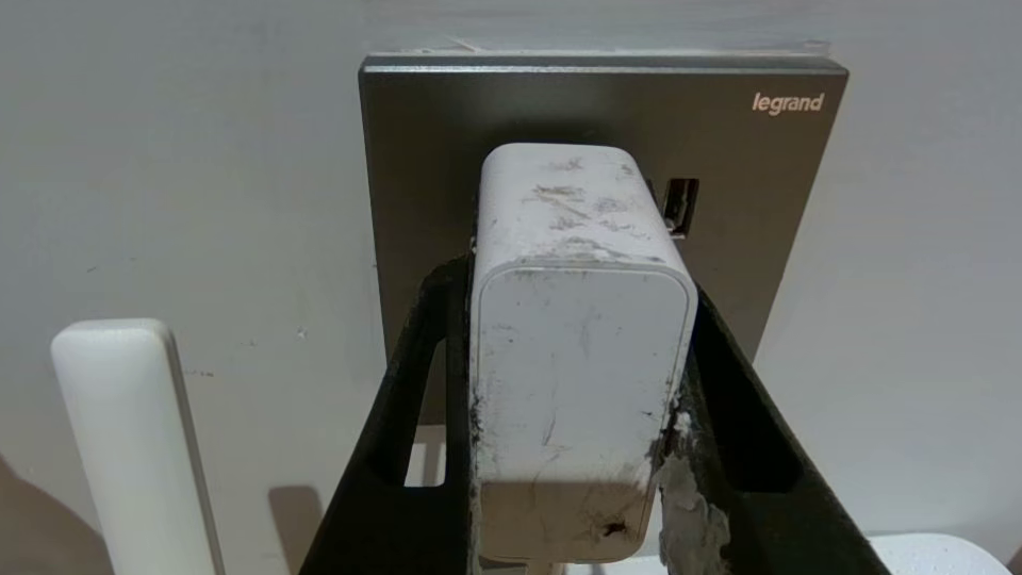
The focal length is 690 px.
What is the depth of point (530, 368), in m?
0.094
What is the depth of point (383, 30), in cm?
12.2
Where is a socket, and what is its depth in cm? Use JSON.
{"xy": [603, 109], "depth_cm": 12.1}
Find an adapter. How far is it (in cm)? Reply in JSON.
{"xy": [575, 343], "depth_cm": 9.3}
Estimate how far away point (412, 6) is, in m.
0.119
